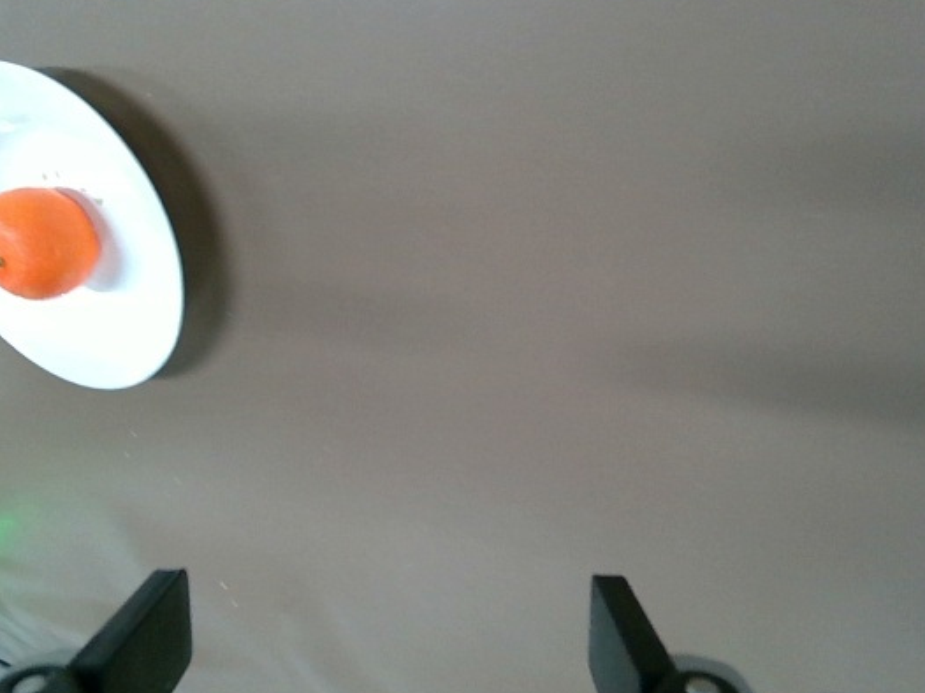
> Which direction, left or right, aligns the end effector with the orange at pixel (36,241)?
To center on the orange at pixel (36,241), the arm must translate left.
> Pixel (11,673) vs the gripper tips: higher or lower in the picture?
In the picture, pixel (11,673) appears lower than the gripper tips.
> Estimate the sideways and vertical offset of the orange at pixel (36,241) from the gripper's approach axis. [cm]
Aligning the claw with the orange at pixel (36,241) in the gripper's frame takes 24.0 cm left and 9.2 cm up.
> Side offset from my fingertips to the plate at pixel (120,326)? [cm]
Centering the tool tip on the plate at pixel (120,326) calls for a sideways translation of 21.8 cm left.
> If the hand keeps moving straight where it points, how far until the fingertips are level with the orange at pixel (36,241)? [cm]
Measured along the approach axis, the fingertips are short of the orange at pixel (36,241) by 27.4 cm.
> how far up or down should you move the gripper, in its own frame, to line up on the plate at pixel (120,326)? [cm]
The up/down offset of the plate at pixel (120,326) from the tool axis, in the gripper's own frame, is 3.3 cm up.
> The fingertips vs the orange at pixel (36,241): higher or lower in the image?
In the image, the fingertips appear lower than the orange at pixel (36,241).
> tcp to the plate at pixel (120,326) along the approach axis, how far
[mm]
Only counting the approach direction, the plate at pixel (120,326) is forward of the fingertip plane by 335 mm.
